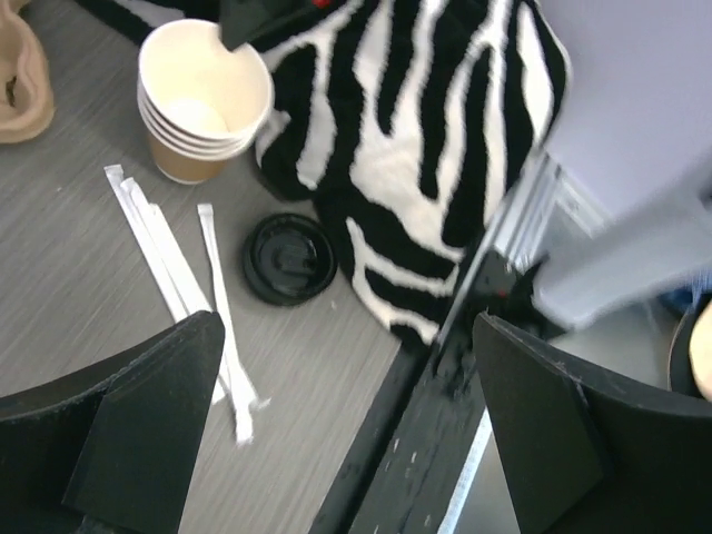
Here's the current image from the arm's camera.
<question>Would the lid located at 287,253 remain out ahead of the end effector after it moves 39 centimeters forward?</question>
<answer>no</answer>
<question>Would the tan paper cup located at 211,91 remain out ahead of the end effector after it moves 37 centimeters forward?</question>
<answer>no</answer>
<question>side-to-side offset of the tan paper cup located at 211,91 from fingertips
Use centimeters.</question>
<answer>With respect to the gripper tips, the lateral displacement of the tan paper cup located at 211,91 is 11.0 centimeters left.</answer>
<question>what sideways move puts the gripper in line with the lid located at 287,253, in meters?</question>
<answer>For the fingers to line up with the lid located at 287,253, the hand should shift 0.064 meters left.</answer>
